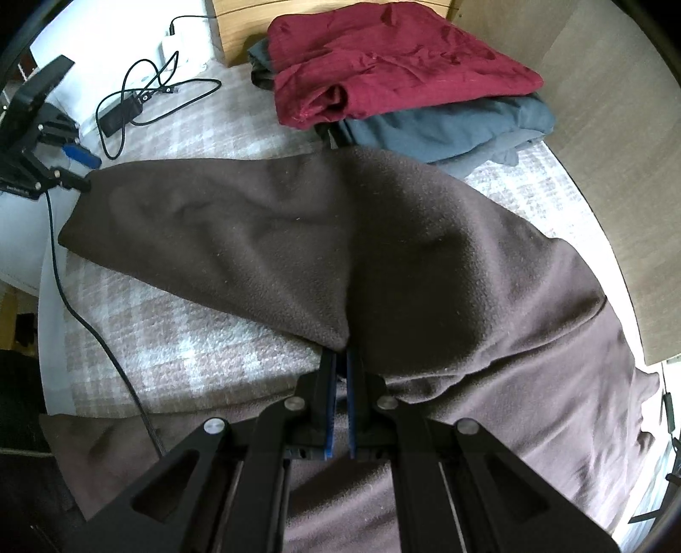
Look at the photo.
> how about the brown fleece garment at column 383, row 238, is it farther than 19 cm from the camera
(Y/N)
N
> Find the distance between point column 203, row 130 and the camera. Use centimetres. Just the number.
20.1
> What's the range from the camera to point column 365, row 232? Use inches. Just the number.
5.7
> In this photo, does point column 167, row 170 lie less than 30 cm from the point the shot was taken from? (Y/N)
Y
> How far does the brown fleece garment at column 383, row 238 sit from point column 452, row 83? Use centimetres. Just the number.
12.5
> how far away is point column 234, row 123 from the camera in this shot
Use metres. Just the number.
0.201
